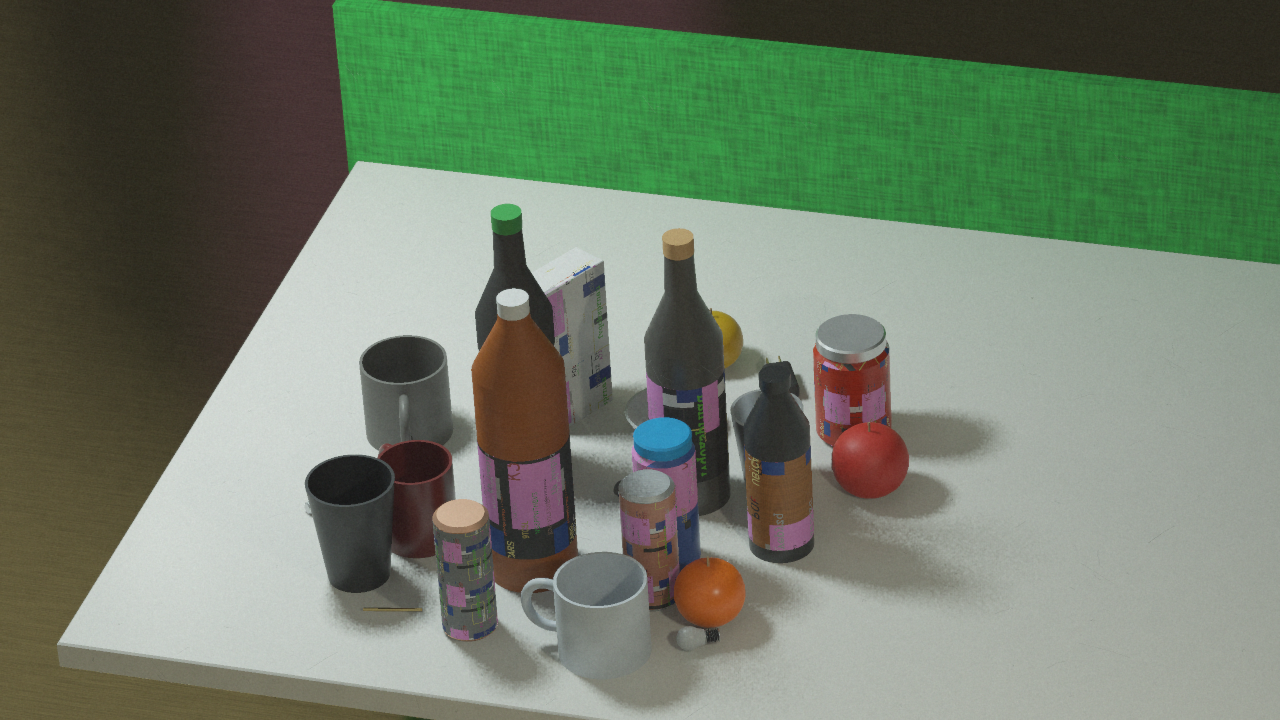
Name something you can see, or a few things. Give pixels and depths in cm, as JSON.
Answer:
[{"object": "jar", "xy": [850, 375], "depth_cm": 494.1}, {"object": "cup", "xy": [353, 519], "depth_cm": 478.2}]

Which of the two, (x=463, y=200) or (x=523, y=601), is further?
(x=463, y=200)

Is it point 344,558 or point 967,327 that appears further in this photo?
point 967,327

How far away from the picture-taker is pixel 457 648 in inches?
187.55

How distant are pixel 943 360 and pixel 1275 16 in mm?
2065

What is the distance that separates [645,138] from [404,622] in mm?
785

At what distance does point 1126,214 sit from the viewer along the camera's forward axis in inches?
206.89

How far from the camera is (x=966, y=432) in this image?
5014mm

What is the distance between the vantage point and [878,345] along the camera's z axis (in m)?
4.940

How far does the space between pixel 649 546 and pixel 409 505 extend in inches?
10.05

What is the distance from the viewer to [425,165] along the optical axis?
5.476 m

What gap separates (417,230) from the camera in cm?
537.5

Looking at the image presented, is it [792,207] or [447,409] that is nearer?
[447,409]

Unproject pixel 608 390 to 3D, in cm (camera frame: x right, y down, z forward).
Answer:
(-3.2, 3.1, 508.0)

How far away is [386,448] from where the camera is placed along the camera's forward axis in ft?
16.041

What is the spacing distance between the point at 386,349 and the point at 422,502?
10.06 inches

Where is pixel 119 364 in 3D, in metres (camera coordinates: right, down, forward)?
(-0.668, 0.006, 6.468)

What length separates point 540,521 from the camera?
15.697ft
